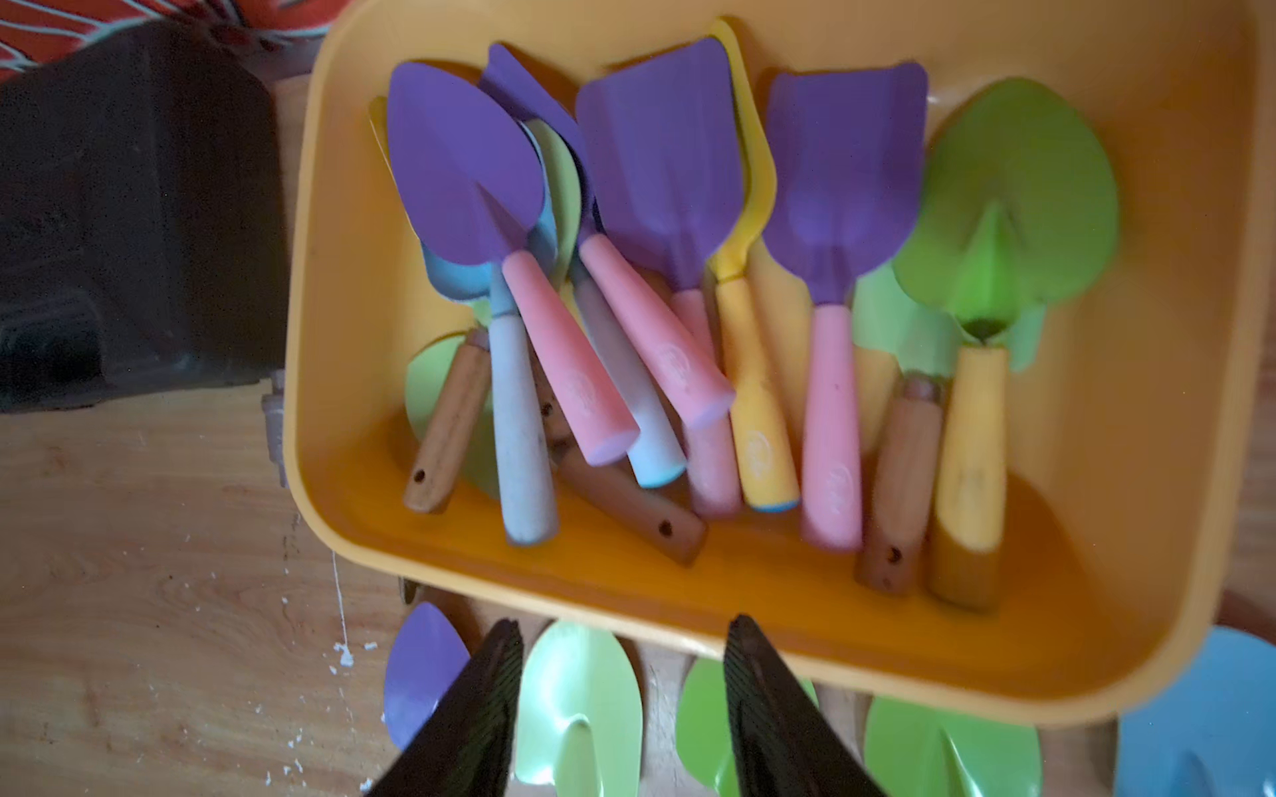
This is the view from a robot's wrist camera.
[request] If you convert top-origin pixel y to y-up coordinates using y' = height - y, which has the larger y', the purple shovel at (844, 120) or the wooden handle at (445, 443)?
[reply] The purple shovel.
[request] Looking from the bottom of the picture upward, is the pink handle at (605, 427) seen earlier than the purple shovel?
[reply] Yes.
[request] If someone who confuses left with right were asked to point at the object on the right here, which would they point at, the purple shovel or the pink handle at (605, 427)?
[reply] The pink handle.
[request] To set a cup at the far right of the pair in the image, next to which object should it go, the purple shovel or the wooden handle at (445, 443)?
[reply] The purple shovel.
